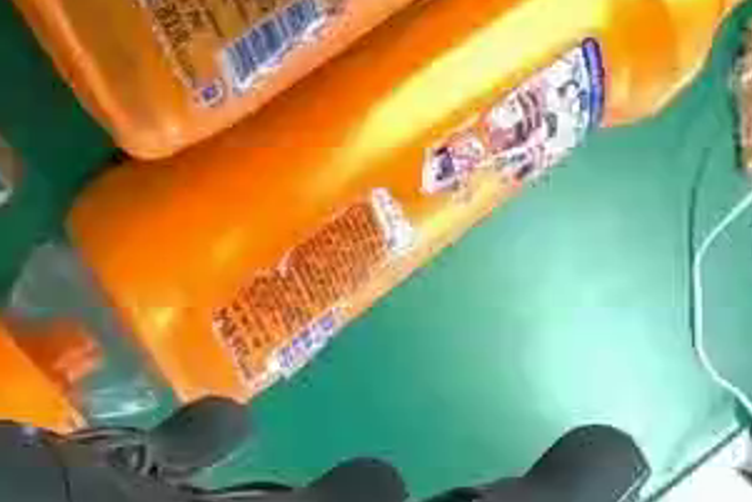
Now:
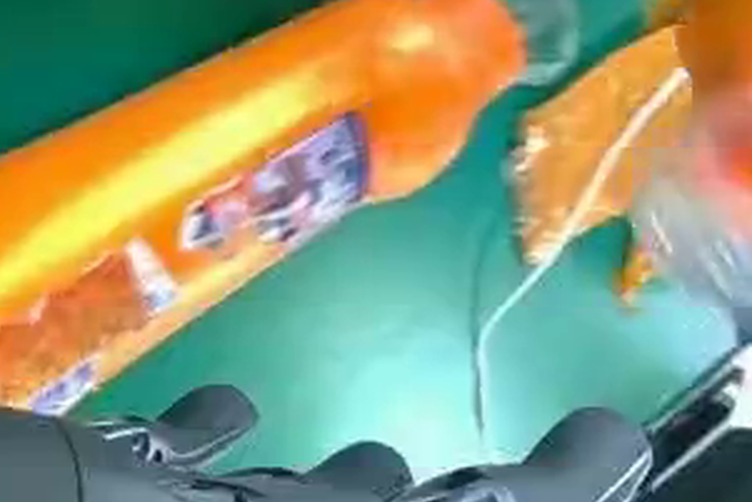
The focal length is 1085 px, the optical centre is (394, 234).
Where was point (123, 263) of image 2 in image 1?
[365, 211]
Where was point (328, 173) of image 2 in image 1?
[565, 104]
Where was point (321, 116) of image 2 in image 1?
[558, 46]
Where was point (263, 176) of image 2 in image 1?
[501, 113]
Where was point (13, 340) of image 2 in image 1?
[263, 294]
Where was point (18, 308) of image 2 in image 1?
[266, 262]
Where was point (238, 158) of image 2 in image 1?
[476, 97]
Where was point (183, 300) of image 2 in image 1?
[422, 243]
